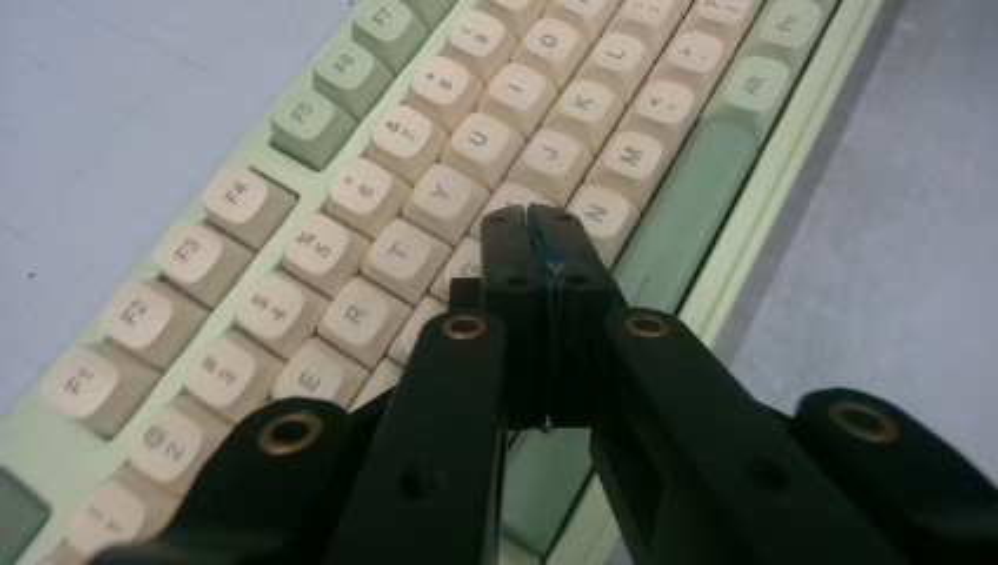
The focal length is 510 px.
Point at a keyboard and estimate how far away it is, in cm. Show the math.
Location: (631, 111)
Endpoints: (82, 331), (853, 61)
Span in pixels = sqrt((853 - 82)^2 + (331 - 61)^2) = 817 px
Real span: about 22.1 cm
Depth = focal length * real span / span in pixels = 510 * 22.1 / 817 = 13.8 cm
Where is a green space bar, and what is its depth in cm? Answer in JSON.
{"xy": [697, 191], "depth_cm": 12.8}
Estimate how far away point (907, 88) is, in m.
0.162
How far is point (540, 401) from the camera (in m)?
0.090
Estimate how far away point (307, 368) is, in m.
0.121
